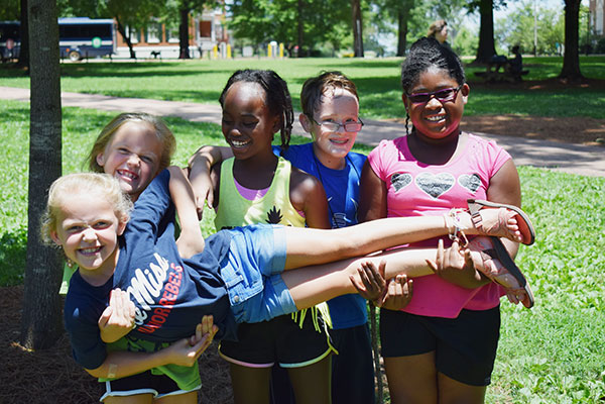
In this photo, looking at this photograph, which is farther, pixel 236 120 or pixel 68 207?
pixel 236 120

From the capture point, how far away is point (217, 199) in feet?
8.93

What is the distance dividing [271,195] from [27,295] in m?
1.90

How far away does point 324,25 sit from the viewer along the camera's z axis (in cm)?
5916

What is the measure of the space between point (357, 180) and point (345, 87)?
1.35 feet

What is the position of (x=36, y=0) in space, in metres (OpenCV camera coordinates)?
(-1.42, -1.07, 3.46)

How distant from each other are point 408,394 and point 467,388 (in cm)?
23

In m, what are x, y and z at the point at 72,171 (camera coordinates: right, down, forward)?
(-2.73, -0.36, 7.67)

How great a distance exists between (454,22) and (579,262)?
7725 centimetres

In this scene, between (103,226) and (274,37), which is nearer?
(103,226)

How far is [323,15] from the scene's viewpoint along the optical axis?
5847 centimetres

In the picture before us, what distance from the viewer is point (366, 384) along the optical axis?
9.51 feet

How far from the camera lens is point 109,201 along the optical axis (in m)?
2.26

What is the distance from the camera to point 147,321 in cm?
226

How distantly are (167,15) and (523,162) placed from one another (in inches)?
2084

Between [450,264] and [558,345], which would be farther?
[558,345]

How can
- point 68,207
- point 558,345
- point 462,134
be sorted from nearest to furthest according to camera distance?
point 68,207
point 462,134
point 558,345

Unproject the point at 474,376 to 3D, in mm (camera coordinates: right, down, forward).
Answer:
(659, 667, 2482)

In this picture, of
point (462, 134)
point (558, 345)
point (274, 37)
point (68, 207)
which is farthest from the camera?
point (274, 37)

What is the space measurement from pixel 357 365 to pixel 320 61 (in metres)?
41.8

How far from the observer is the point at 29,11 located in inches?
141

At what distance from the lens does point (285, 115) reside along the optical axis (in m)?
2.83

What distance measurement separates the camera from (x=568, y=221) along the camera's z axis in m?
6.23
